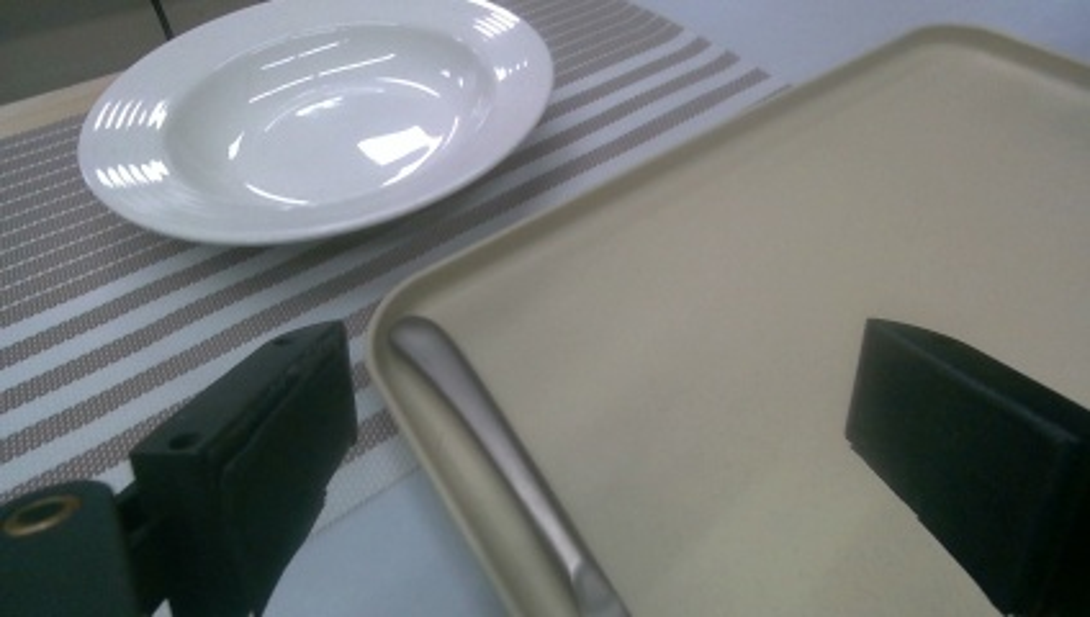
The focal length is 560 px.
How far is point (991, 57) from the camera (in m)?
0.312
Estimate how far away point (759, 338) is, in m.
0.204
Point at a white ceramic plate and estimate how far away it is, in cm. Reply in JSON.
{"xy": [314, 114], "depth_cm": 29.4}
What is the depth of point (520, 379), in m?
0.196
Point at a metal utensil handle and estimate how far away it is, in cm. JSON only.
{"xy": [422, 340], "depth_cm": 20.1}
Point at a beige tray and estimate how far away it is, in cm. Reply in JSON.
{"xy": [651, 317], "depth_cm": 21.0}
